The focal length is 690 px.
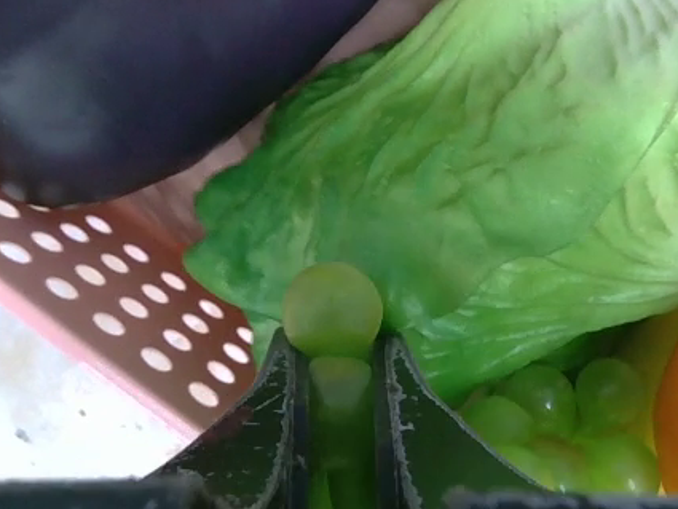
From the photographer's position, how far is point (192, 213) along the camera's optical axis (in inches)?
9.29

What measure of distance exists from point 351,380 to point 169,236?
13.6 cm

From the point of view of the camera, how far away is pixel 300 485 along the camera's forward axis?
7.0cm

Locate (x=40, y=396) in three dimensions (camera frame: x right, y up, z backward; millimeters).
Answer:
(-109, -52, -258)

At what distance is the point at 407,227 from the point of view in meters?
0.14

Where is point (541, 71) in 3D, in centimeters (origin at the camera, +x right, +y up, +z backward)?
(4.1, 3.7, -13.6)

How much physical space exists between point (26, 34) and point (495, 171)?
0.11 m

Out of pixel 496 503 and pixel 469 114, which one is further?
pixel 469 114

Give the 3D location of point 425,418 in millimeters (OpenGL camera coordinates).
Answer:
(12, -22, -93)

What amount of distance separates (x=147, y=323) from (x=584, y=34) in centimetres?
12.6

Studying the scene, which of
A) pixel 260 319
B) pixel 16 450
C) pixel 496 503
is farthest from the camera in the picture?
pixel 16 450

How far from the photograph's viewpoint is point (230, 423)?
92mm

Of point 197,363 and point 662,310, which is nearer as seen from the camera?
point 662,310

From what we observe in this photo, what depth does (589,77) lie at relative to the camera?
13.3 cm

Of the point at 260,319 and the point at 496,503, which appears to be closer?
the point at 496,503

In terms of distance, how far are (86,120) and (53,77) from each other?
0.040ft

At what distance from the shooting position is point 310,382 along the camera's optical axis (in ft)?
0.36

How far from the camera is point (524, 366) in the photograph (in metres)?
0.16

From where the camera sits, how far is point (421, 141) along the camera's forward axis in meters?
0.14

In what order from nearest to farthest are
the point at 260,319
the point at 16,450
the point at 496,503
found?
the point at 496,503, the point at 260,319, the point at 16,450

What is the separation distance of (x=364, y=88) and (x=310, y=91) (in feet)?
0.07

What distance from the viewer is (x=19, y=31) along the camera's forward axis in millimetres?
162

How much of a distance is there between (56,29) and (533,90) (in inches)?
4.31
